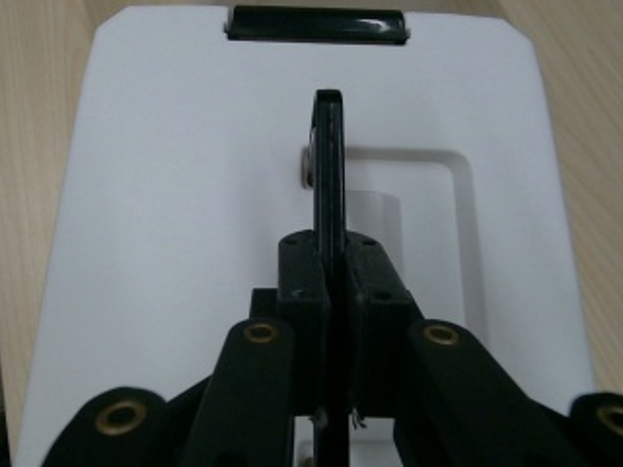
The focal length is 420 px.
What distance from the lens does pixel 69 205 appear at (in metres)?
0.166

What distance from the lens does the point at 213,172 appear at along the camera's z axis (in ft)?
0.577

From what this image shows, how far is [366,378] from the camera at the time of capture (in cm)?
7.7

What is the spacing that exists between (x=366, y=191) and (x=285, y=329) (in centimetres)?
12.6

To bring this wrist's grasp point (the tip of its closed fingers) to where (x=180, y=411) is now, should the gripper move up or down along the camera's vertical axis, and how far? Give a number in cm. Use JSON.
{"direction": "down", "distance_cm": 1.9}

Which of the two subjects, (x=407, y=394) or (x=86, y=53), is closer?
(x=407, y=394)

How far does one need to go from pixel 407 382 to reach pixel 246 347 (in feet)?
0.090

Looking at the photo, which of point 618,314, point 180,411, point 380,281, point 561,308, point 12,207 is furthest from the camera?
point 618,314

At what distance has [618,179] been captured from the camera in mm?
293

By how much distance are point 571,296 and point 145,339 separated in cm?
17.0

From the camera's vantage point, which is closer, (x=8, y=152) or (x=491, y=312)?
(x=491, y=312)

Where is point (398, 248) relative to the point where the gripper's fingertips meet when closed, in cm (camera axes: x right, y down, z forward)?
(3.5, 0.0, 7.1)

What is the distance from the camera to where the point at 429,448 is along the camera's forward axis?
0.065m

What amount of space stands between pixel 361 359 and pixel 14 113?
10.94 inches

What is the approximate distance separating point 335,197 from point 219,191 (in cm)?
8.2

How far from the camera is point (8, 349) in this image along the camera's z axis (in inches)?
8.12

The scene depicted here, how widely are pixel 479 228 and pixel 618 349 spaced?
0.143 metres

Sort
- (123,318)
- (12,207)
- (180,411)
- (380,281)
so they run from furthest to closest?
(12,207) > (123,318) > (380,281) > (180,411)

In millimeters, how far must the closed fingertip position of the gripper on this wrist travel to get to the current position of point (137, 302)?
85

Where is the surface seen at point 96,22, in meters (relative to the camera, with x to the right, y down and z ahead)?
(-0.148, -0.146, 0.280)

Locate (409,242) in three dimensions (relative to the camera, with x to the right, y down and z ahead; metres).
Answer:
(0.042, 0.004, 0.185)

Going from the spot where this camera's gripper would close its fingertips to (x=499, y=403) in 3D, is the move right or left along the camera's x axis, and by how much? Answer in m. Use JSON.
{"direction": "right", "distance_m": 0.023}

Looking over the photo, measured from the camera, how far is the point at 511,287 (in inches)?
7.02

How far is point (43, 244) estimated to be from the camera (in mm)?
226

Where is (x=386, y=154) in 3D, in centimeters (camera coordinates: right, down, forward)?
(3.3, -3.5, 19.1)

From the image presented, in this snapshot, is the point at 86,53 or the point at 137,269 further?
the point at 86,53

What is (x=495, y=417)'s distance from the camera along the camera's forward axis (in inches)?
2.12
